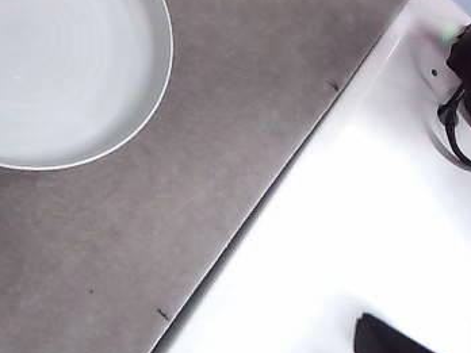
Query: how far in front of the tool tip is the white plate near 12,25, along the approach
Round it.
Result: It's 28 cm.
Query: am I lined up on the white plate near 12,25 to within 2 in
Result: No.
